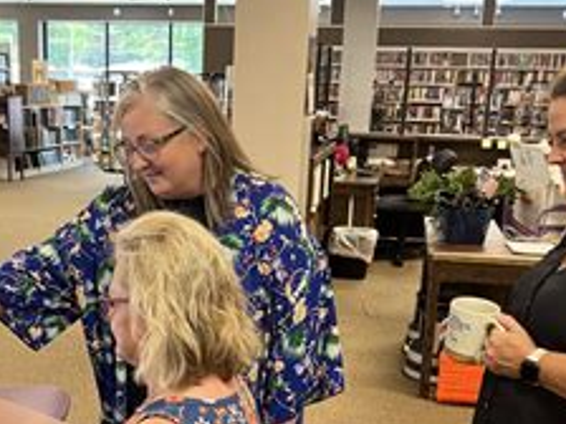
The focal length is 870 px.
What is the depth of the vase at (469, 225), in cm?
449.2
